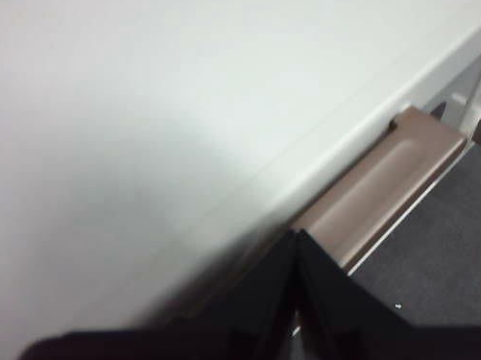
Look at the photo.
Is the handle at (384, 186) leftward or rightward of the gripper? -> right
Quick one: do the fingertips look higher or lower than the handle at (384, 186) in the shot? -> lower
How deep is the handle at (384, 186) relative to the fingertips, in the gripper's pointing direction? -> about 41 millimeters
